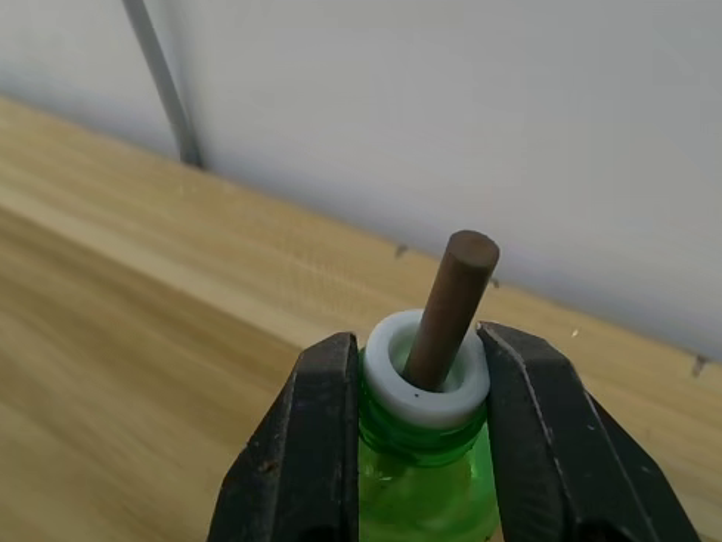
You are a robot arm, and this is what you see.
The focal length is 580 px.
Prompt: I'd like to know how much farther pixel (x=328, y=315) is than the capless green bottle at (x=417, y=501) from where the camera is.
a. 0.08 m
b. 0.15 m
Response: a.

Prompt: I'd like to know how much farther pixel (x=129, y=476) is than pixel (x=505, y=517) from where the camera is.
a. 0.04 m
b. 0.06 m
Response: b.

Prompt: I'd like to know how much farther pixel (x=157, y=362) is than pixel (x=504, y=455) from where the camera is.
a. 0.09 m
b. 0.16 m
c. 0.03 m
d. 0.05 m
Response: a.

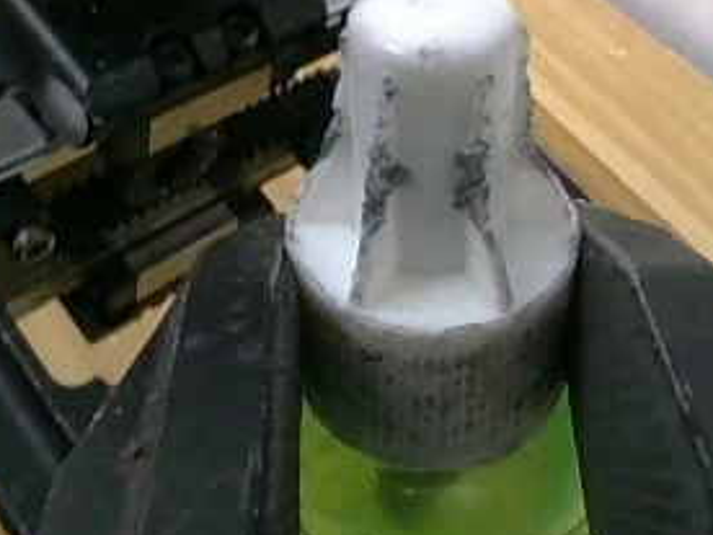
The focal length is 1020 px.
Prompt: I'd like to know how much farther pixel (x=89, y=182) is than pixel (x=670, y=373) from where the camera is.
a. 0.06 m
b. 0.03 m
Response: a.

